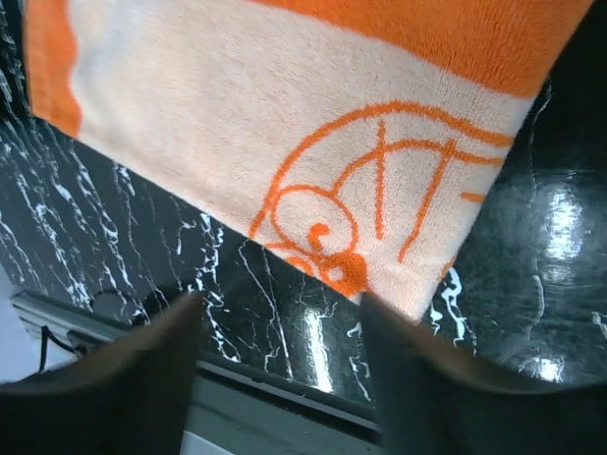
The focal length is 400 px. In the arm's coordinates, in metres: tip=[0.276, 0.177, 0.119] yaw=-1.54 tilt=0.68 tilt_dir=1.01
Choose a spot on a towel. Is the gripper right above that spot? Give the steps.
Towel: at (343, 129)
Spot straight below the gripper: (374, 216)
Gap right in the picture ≈ -0.021 m
Gap up in the picture ≈ 0.045 m
Picture right, in the arm's axes = (cos(yaw), sin(yaw)) = (cos(-1.54), sin(-1.54)) = (0.031, -1.000)
Picture up, in the arm's axes = (-sin(yaw), cos(yaw)) = (1.000, 0.031)
Move = gap right × picture right + gap up × picture up = -0.021 × (0.031, -1.000) + 0.045 × (1.000, 0.031) = (0.044, 0.022) m
Target = tip + move = (0.276, 0.177) + (0.044, 0.022) = (0.320, 0.199) m
Length of the move = √(0.044² + 0.022²) = 0.049 m
Lined up (within 0.02 m)? 0.049 ≥ 0.02, so no
